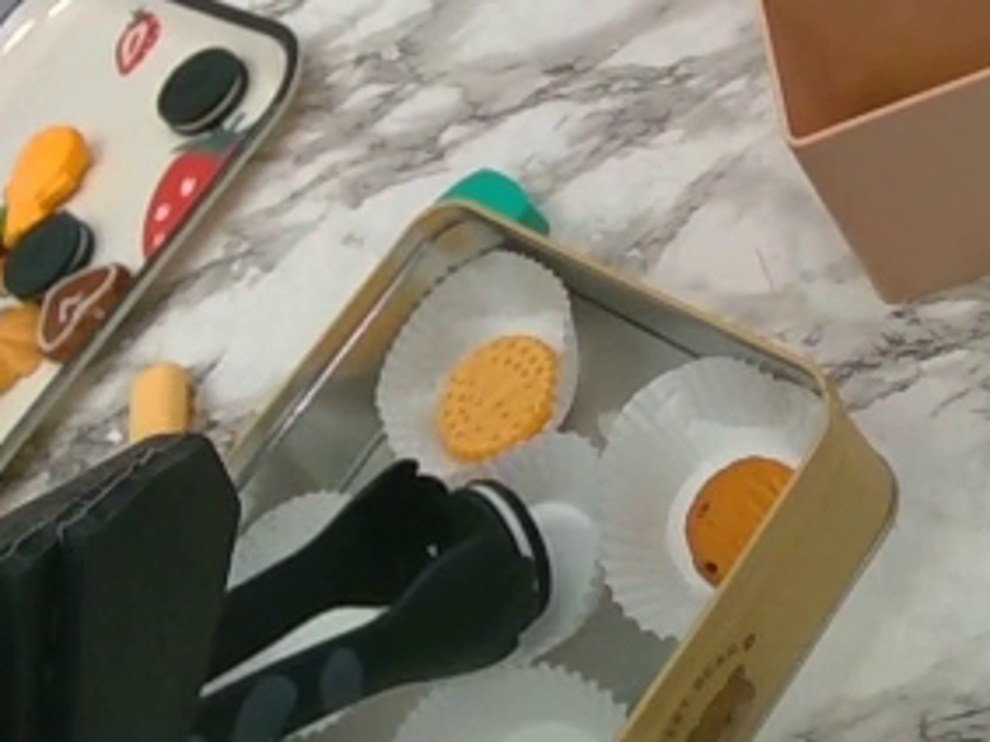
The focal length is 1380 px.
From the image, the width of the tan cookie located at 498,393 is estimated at 51 millimeters.
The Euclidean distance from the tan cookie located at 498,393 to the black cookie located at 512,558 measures 94 millimeters.
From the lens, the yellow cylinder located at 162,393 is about 540 millimeters away.
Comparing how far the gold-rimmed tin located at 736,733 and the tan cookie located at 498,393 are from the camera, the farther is the tan cookie.
